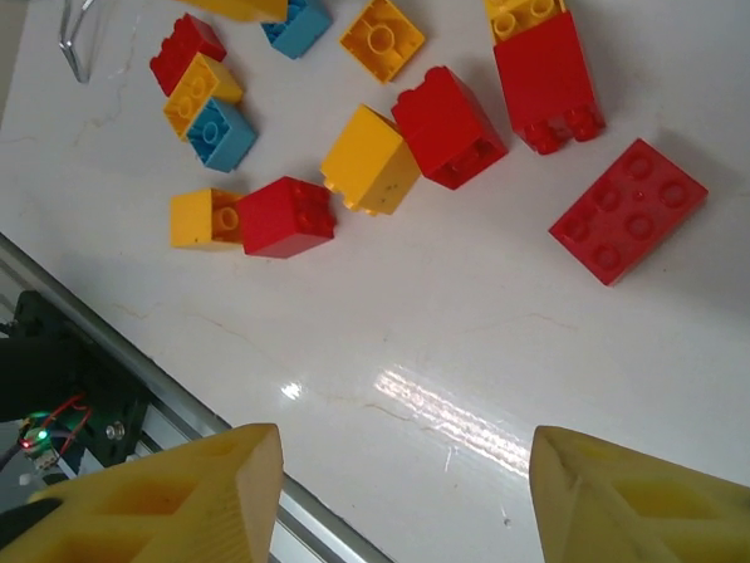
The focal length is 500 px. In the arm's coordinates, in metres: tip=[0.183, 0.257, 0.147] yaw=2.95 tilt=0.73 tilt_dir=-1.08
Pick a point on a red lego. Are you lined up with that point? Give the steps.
Red lego: pixel (643, 196)
Going straight down, the gripper lands at: (561, 374)
Error right in the picture ~ 0.036 m
Error up in the picture ~ 0.069 m
Picture right, in the arm's axes = (cos(yaw), sin(yaw)) = (cos(2.95), sin(2.95)) = (-0.982, 0.190)
Picture up, in the arm's axes = (-sin(yaw), cos(yaw)) = (-0.190, -0.982)
Move = error right * picture right + error up * picture up = 0.036 * (-0.982, 0.190) + 0.069 * (-0.190, -0.982) = (-0.048, -0.061) m
Goal = tip + move = (0.183, 0.257) + (-0.048, -0.061) = (0.135, 0.196) m
Distance to move = sqrt((-0.048)**2 + (-0.061)**2) = 0.078 m
Lined up (within 0.02 m)? 0.078 >= 0.02, so no
